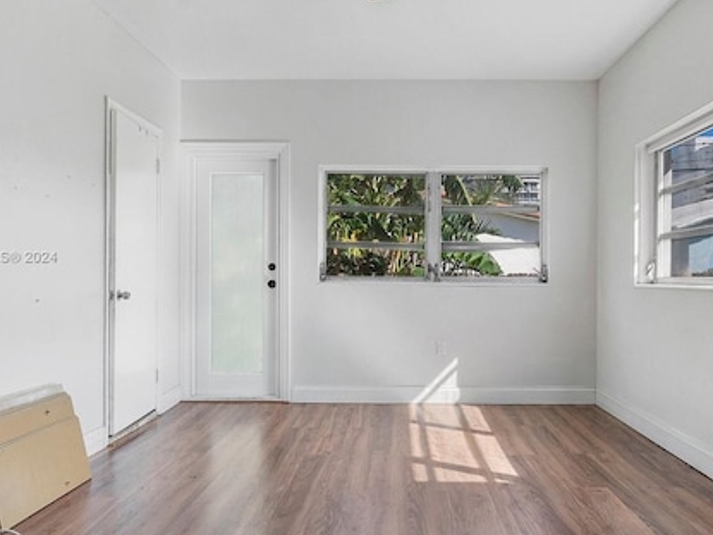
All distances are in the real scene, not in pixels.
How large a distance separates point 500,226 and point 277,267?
6.28 ft

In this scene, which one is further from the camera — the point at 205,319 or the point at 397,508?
the point at 205,319

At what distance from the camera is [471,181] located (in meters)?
4.86

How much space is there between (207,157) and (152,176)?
2.20 ft

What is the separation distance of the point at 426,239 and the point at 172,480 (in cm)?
272

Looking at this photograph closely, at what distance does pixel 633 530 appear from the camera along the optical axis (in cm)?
238

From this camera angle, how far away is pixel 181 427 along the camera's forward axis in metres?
4.15

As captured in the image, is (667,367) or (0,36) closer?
(0,36)

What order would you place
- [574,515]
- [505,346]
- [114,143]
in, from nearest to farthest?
[574,515], [114,143], [505,346]

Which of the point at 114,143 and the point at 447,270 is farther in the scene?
the point at 447,270

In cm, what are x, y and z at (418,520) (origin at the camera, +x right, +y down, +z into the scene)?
(27, 110, 253)

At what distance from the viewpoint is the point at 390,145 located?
15.8 ft

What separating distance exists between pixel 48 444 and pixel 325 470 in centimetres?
138

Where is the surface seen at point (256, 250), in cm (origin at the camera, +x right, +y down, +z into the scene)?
(-83, -15, 492)

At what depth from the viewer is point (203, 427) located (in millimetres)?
4141

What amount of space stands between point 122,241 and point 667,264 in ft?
11.8

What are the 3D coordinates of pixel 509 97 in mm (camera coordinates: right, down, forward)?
(1279, -1418, 4731)

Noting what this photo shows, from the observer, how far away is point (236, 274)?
493 cm

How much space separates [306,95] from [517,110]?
5.81 ft

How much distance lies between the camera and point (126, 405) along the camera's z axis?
3.96 metres

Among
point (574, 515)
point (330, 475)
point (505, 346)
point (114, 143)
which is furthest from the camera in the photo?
point (505, 346)

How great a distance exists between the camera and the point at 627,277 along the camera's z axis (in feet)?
13.5

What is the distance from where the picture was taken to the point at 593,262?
470 cm
